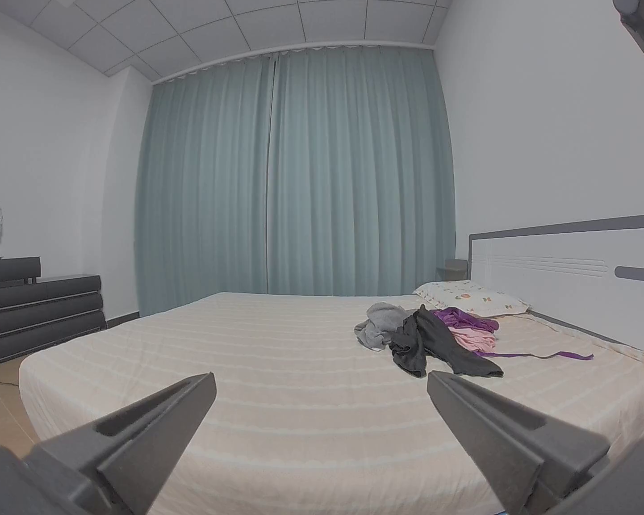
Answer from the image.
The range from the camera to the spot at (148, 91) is 205.7 cm.
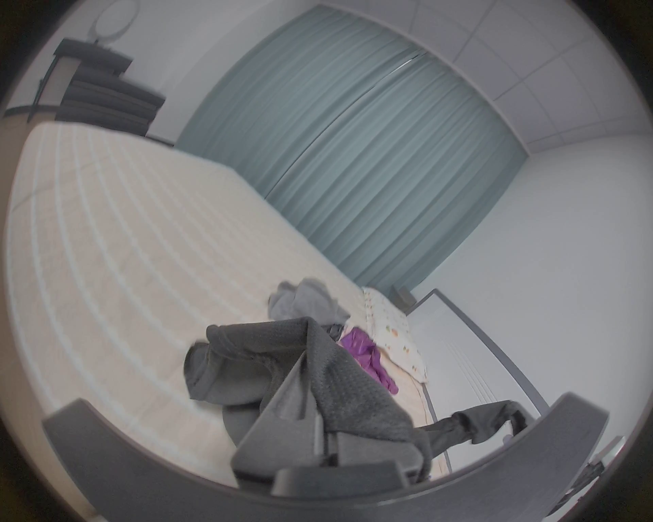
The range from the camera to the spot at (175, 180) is 55.2 cm.
